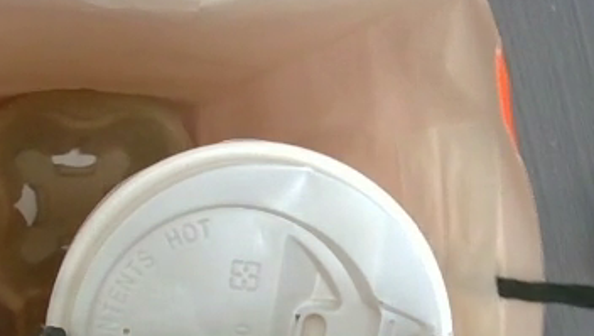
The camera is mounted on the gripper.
I'm wondering how far pixel (577, 44) is from the white lidded coffee cup at (247, 326). (in metres) Answer in a sentence. -> The segment joining the white lidded coffee cup at (247, 326) and pixel (577, 44) has a length of 0.546 meters.
how far away is pixel (208, 247) from pixel (299, 201)
(in metres) Answer in a sentence. -> The straight-line distance between pixel (299, 201) and pixel (208, 247) is 0.021 meters.
Along the viewing direction, how far away is the white lidded coffee cup at (247, 326)? (in metres) Answer in a sentence. -> The z-distance from the camera to the white lidded coffee cup at (247, 326) is 0.144 meters.
Is pixel (561, 12) nearer to the camera than pixel (205, 309), or the other way round? Answer in a sentence. -> In the comparison between pixel (205, 309) and pixel (561, 12), the closer to the camera is pixel (205, 309).
